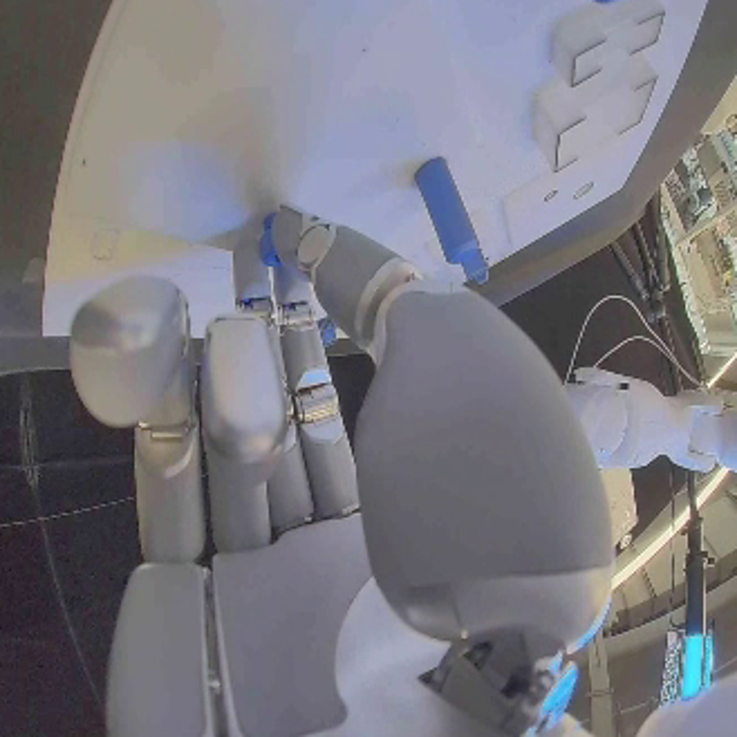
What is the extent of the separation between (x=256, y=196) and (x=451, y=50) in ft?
0.29

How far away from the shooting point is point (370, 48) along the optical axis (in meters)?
0.07

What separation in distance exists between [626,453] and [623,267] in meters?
0.54

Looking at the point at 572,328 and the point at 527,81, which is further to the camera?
the point at 572,328

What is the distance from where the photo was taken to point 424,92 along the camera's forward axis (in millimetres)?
94

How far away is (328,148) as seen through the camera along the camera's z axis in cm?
10.3

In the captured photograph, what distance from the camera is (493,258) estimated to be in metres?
0.31

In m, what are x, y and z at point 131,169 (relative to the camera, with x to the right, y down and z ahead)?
(-0.078, -0.050, 0.071)

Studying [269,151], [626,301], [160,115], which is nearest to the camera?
[160,115]

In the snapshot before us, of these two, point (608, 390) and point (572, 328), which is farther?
point (572, 328)

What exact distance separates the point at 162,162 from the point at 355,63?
68 millimetres

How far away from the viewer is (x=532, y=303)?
70.3 cm

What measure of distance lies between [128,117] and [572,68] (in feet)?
0.53

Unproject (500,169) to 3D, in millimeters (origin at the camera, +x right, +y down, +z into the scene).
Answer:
(80, -95, 156)

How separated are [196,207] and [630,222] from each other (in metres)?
0.78

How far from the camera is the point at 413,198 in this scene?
0.16 metres

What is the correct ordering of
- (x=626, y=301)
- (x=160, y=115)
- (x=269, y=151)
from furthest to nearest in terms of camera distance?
(x=626, y=301) > (x=269, y=151) > (x=160, y=115)

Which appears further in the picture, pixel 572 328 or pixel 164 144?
pixel 572 328

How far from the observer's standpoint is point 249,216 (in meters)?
0.12

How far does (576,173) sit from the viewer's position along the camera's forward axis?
0.18 m

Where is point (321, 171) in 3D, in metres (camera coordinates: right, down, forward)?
(-0.020, -0.065, 0.113)

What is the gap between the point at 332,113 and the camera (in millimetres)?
89

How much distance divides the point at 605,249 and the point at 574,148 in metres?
0.74
